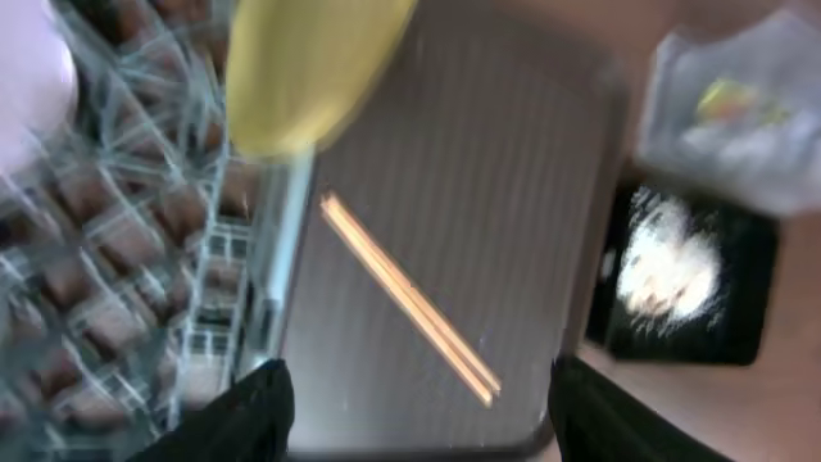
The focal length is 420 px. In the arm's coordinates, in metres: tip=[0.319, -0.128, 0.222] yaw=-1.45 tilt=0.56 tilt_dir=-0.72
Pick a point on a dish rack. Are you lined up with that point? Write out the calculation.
Dish rack: pixel (149, 223)
Where the gripper would land: (278, 251)
Gap right in the image ≈ -0.079 m
Gap up in the image ≈ 0.023 m
Image right, in the arm's axes = (cos(yaw), sin(yaw)) = (cos(-1.45), sin(-1.45)) = (0.121, -0.993)
Image up, in the arm's axes = (-sin(yaw), cos(yaw)) = (0.993, 0.121)
Move = gap right · image right + gap up · image up = -0.079 · (0.121, -0.993) + 0.023 · (0.993, 0.121) = (0.013, 0.081) m
New position = tip + move = (0.319, -0.128) + (0.013, 0.081) = (0.332, -0.047) m
Length of the move = √(0.013² + 0.081²) = 0.082 m
Lined up (within 0.02 m)? 0.082 ≥ 0.02, so no
